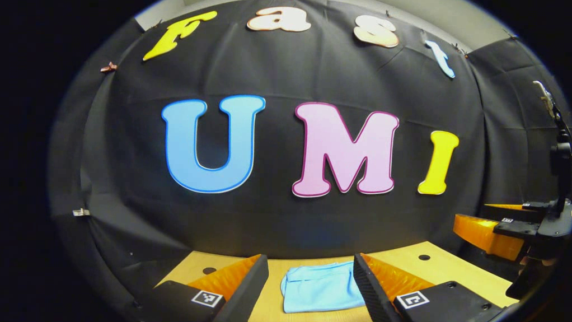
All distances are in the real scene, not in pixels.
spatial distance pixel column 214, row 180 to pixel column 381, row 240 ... 25.3 inches.
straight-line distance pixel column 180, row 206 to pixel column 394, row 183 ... 28.7 inches.
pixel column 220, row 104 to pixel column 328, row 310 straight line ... 27.7 inches.
